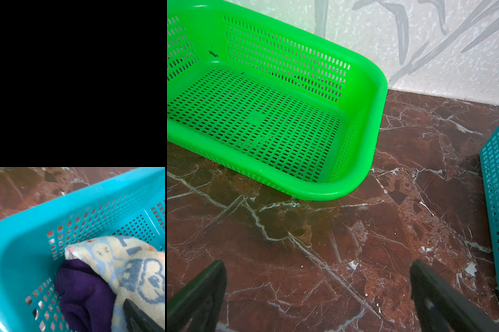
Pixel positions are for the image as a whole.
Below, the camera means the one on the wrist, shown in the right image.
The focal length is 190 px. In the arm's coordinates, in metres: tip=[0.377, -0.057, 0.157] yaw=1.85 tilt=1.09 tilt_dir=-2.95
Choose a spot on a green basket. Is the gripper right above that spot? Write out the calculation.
Green basket: at (379, 95)
Where the gripper would land: (293, 292)
Offset right in the image ≈ 0.100 m
Offset up in the image ≈ 0.219 m
Image right, in the arm's axes = (cos(yaw), sin(yaw)) = (cos(1.85), sin(1.85)) = (-0.276, 0.961)
Image up, in the arm's axes = (-sin(yaw), cos(yaw)) = (-0.961, -0.276)
Move = offset right × image right + offset up × image up = 0.100 × (-0.276, 0.961) + 0.219 × (-0.961, -0.276) = (-0.238, 0.036) m
New position = tip + move = (0.377, -0.057) + (-0.238, 0.036) = (0.139, -0.021) m
Distance to move = √((-0.238)² + 0.036²) = 0.241 m
Lined up (within 0.02 m)? 0.241 ≥ 0.02, so no
